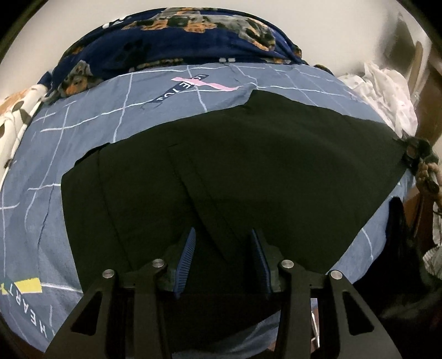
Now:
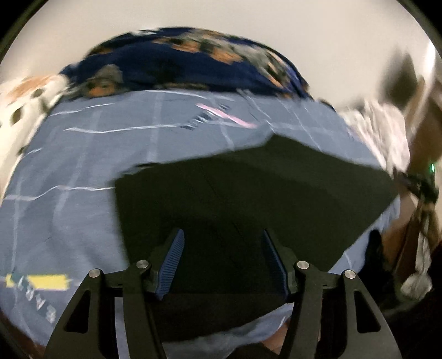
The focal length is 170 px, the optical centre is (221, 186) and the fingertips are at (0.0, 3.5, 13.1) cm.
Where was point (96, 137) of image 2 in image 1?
[66, 133]
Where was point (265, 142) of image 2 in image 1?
[247, 101]
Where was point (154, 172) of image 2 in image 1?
[105, 154]
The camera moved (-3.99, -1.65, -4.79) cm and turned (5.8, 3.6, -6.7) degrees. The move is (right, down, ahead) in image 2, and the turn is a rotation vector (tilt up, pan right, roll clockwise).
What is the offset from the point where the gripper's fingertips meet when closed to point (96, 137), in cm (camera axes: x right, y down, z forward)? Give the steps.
In image 1: (66, 133)
Lens distortion: too large to triangulate
Estimated depth: about 22.1 cm
Right of the camera: about -21.1 cm
Down from the camera: about -8.2 cm
From the fingertips = (right, down, depth) - fingertips = (-21.1, -8.2, 22.1) - (0.0, 3.5, 13.1) = (-21.1, -11.7, 9.0) cm
Between the fingers? no
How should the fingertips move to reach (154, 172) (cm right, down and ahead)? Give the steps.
In image 1: (105, 154)
Lens distortion: too large to triangulate
Estimated depth: about 19.5 cm
Right of the camera: about -8.1 cm
Down from the camera: about -1.7 cm
From the fingertips = (right, down, depth) - fingertips = (-8.1, -1.7, 19.5) - (0.0, 3.5, 13.1) = (-8.1, -5.2, 6.4) cm
Between the fingers? no
